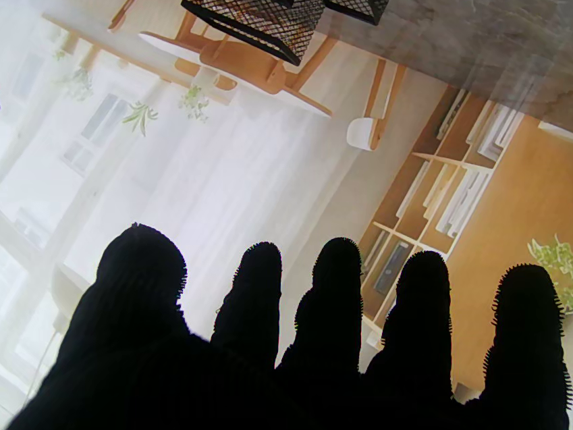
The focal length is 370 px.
* **range to the organizer at (x=284, y=4):** 0.285 m
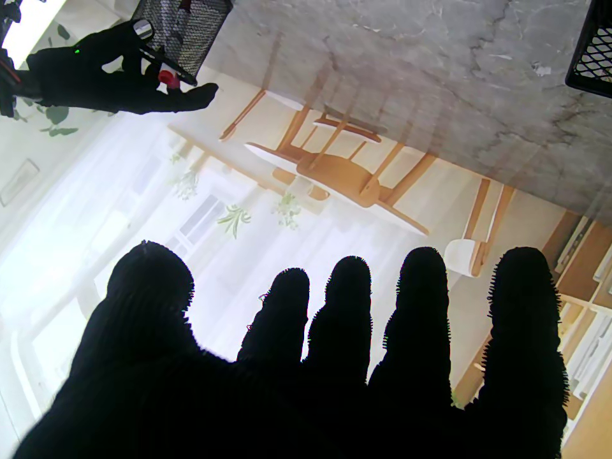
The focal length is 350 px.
* **range to the spot at pixel (x=217, y=267):** 0.600 m
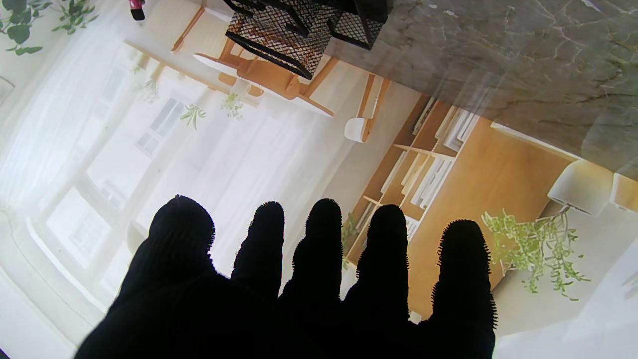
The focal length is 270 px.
* **range to the spot at pixel (x=507, y=154):** 0.461 m
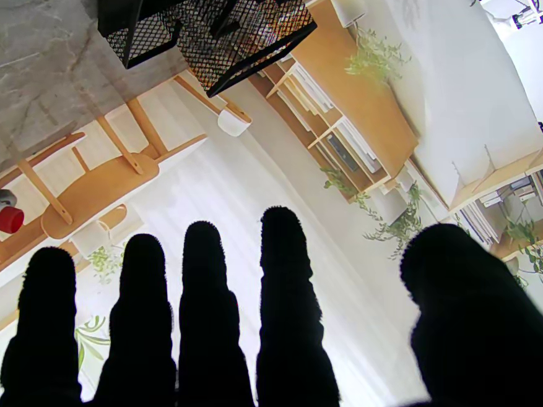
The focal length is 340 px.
* **range to the spot at pixel (x=122, y=122):** 0.476 m
